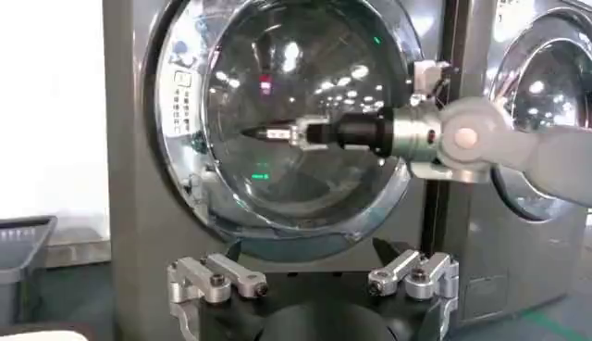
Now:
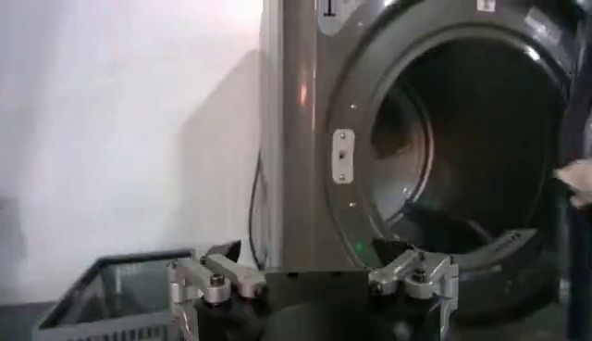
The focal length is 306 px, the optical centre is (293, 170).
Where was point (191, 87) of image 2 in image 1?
[47, 33]
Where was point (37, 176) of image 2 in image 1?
out of view
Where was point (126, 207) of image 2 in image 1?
out of view
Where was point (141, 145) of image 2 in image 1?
out of view
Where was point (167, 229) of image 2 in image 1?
[23, 195]
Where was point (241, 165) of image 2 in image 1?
hidden
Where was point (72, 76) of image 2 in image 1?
out of view
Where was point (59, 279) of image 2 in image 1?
out of view
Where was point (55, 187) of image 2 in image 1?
out of view
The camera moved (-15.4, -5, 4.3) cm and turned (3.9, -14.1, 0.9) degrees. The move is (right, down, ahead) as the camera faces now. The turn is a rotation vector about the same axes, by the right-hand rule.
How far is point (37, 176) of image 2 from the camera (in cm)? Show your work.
Match in image 1: out of view, so can't triangulate
Depth by eye ≈ 102.0 cm
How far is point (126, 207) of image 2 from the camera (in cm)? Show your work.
Match in image 1: out of view, so can't triangulate
Depth by eye ≈ 110.4 cm
